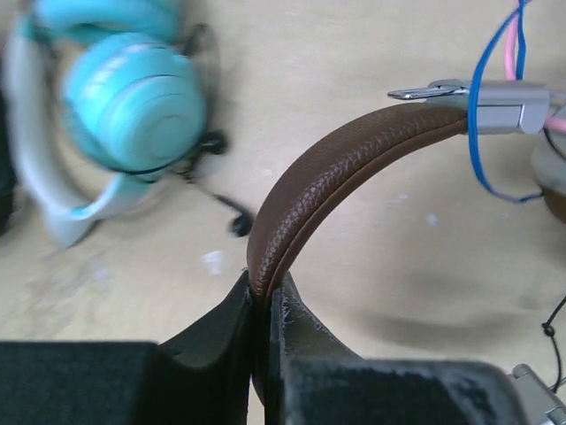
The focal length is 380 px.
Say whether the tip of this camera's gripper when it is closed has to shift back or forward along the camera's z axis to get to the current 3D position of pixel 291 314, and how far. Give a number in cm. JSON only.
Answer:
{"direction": "back", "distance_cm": 5.1}

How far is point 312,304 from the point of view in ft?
0.818

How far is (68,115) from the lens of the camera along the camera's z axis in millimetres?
230

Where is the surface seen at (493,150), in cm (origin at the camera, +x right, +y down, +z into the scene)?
(11.8, -3.5, 21.0)

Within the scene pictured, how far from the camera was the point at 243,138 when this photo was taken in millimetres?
267

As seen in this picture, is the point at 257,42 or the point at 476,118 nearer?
the point at 476,118

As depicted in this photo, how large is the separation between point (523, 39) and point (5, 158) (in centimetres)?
36.7

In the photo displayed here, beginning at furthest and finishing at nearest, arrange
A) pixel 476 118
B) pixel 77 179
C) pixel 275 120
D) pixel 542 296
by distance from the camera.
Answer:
pixel 77 179 → pixel 275 120 → pixel 542 296 → pixel 476 118

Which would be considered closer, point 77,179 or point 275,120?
point 275,120

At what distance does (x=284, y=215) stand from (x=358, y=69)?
0.545ft

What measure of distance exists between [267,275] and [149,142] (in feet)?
0.507

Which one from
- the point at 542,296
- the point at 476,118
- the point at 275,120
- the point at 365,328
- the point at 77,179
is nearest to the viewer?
the point at 476,118

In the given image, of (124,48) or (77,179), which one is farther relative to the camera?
(77,179)

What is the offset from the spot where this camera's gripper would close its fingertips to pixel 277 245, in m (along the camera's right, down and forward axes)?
(0.003, -0.017, -0.043)

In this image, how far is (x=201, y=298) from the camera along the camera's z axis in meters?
0.281

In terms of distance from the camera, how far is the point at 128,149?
0.736 ft

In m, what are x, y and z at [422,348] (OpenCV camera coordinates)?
(0.084, 0.082, 0.225)

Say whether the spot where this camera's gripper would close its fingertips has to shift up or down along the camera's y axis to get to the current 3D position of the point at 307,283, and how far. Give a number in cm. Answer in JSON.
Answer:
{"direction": "down", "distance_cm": 2.1}

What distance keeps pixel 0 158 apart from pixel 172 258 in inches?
6.23

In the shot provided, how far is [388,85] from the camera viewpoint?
0.231m

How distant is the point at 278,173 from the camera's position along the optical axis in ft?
0.844

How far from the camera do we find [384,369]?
32mm

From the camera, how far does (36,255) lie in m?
0.343

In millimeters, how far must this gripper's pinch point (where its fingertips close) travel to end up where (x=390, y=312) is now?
115

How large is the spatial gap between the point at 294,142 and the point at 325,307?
4.33 inches

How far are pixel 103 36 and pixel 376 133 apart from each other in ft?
0.745

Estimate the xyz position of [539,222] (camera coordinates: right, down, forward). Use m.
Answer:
(0.140, 0.006, 0.202)
